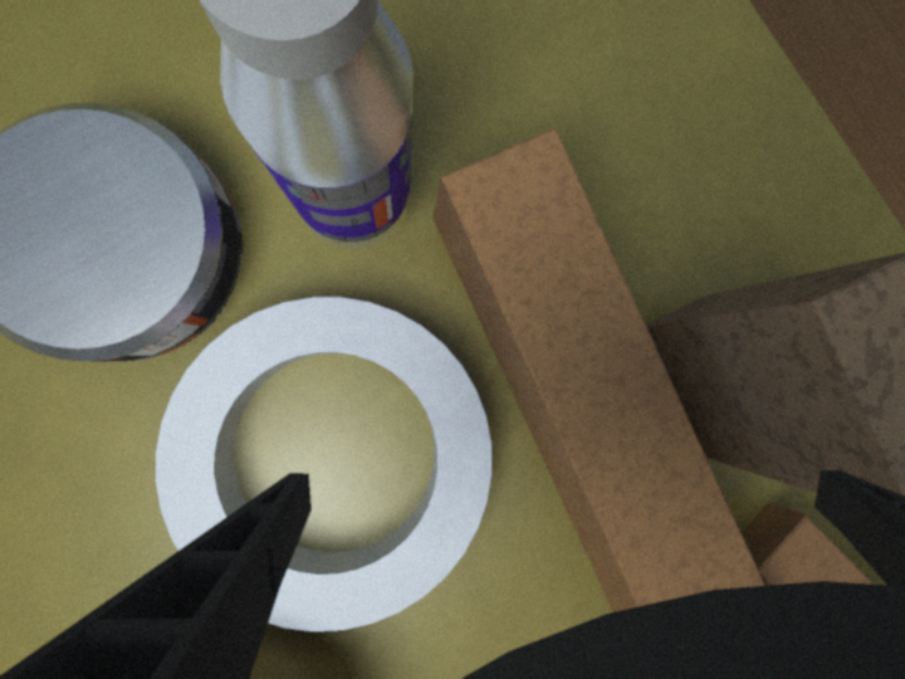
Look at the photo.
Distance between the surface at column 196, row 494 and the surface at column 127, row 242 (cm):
8.6 cm
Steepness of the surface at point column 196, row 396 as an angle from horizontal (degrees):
0 deg
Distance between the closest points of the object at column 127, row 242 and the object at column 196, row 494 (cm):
1.0 cm
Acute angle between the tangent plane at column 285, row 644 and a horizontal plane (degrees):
86 deg
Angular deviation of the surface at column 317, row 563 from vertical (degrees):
0 deg
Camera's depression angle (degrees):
85 deg
